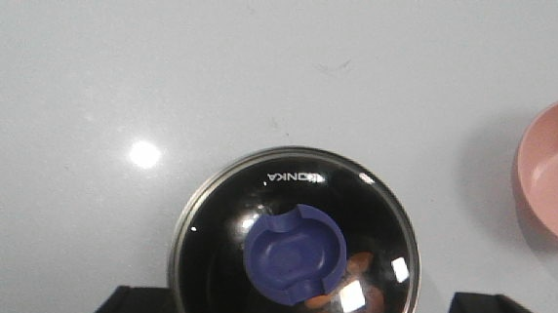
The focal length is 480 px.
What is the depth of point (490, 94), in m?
0.459
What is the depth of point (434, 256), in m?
0.415
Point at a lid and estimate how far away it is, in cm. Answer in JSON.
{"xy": [296, 267], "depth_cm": 27.8}
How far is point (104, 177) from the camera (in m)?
0.424
